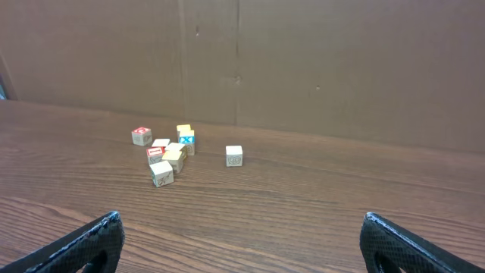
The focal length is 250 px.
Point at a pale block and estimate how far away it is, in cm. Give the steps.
Position in the image: (140, 133)
Edges: (132, 136), (151, 136)
Size in pixels = 151 - 132 = 19 px
Actual size ~ 4.1 cm
Depth = focal length * actual size / size in pixels = 250 * 4.1 / 19 = 53.9 cm
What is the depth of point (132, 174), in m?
0.444
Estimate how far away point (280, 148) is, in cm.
54.2
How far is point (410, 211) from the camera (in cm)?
36.9
